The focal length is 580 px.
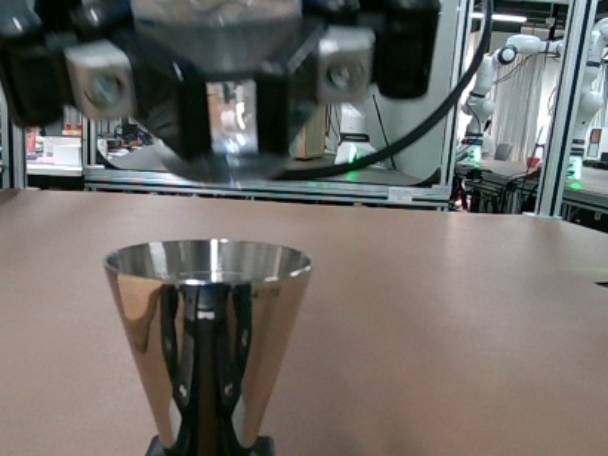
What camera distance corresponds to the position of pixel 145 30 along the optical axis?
0.20 meters

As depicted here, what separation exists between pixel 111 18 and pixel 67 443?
211mm

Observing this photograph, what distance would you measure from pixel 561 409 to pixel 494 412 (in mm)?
49

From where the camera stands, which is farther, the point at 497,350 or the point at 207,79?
the point at 497,350

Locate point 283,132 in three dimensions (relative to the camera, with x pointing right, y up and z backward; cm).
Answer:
(-0.8, 3.3, -20.4)

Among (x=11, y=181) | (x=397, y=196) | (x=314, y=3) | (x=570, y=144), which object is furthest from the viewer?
(x=397, y=196)

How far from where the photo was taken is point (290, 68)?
0.20 meters

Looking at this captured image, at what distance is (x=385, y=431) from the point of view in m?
0.33

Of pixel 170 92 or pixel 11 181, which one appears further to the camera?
pixel 11 181

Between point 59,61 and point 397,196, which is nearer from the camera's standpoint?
point 59,61

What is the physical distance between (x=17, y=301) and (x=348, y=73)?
40.6 cm

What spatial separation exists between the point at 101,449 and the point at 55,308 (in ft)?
0.76

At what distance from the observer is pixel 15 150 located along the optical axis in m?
1.12

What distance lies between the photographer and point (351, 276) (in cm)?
67.9

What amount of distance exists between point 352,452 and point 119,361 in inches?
7.00

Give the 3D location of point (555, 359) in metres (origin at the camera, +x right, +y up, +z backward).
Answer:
(0.200, -0.105, -0.474)

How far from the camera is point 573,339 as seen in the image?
1.716ft

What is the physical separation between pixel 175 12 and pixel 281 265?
108mm

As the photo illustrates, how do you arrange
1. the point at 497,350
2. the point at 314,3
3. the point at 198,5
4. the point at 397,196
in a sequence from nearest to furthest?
the point at 198,5 → the point at 314,3 → the point at 497,350 → the point at 397,196

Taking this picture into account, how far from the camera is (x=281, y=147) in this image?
0.681 feet

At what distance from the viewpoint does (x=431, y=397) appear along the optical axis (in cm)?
38.1

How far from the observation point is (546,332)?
535mm

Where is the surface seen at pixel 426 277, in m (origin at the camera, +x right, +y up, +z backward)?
(0.145, -0.060, -0.701)
